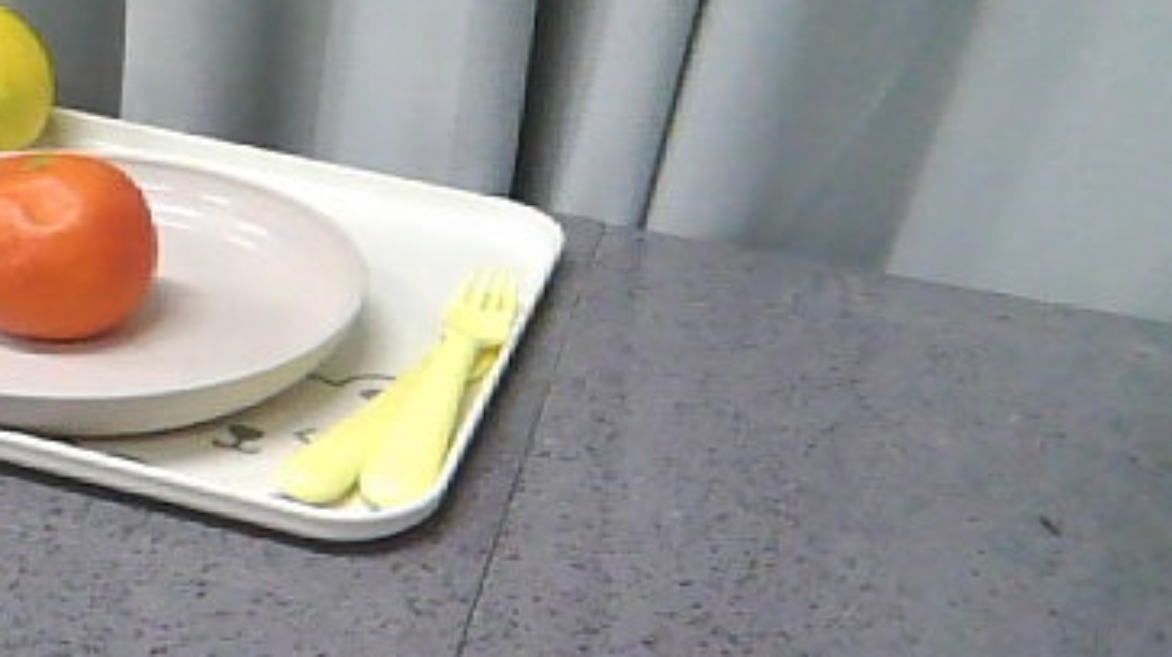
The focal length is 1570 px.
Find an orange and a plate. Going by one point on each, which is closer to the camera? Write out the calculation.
Orange: at (53, 227), depth: about 50.8 cm
Plate: at (259, 275), depth: about 60.0 cm
Compare the depths: 50.8 < 60.0
Answer: orange
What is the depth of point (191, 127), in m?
0.710
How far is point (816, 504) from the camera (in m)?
0.498
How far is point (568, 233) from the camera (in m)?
0.683
